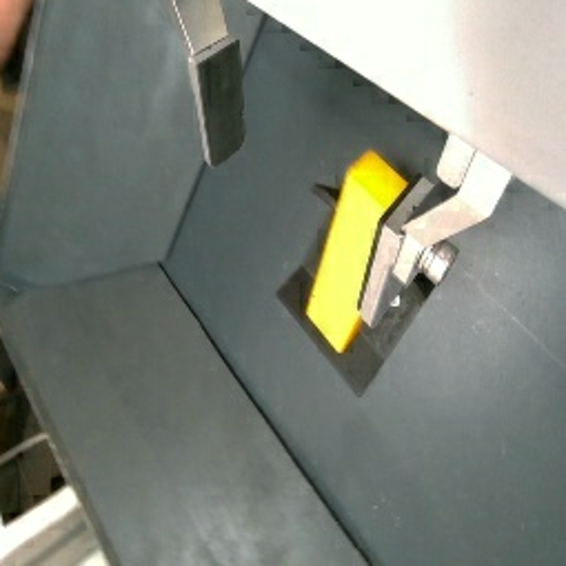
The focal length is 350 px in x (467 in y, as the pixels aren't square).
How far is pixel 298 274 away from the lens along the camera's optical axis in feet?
1.282

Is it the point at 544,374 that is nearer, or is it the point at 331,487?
the point at 544,374

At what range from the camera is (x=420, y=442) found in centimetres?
35.7

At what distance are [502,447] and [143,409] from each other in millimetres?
399

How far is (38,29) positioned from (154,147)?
0.482 ft

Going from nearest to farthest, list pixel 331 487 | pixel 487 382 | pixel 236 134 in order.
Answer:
pixel 236 134
pixel 487 382
pixel 331 487

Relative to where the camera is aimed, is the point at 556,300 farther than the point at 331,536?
No

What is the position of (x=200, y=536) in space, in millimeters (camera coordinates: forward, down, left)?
(390, 216, 94)

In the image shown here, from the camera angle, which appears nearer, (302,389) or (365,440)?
(365,440)

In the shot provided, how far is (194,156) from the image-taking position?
44.6 centimetres

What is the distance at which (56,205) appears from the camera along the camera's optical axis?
0.452m

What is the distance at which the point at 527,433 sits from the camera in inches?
12.27

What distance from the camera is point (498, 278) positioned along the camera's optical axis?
31.2 cm

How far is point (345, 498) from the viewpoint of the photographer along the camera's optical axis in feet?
1.324

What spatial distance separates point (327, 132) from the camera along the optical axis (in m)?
0.376

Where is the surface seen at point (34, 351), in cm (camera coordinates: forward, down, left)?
(45.9, 7.0, 33.8)

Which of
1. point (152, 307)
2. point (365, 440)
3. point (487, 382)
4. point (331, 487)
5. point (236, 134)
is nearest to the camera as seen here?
point (236, 134)

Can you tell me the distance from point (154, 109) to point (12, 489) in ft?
8.809

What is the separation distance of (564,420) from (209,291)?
392 mm

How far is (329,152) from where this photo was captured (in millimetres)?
377

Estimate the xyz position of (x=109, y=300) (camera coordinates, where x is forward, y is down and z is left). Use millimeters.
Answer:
(490, 19, 249)

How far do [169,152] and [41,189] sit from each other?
6.88 inches

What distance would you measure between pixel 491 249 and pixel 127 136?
1.362 feet
